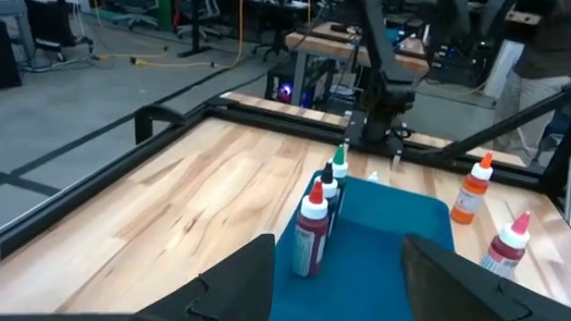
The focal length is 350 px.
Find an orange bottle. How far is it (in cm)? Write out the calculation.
Location: (476, 181)
Endpoints: (460, 222), (489, 153)
Size in the image = √((489 - 460)² + (222 - 153)²) = 75 px
Real size ≈ 11.7 cm
Distance from the camera = focal length · real size / size in the image = 350 · 11.7 / 75 = 54.6 cm
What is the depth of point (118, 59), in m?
3.734
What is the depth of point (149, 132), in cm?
68.3
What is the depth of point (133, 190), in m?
0.507
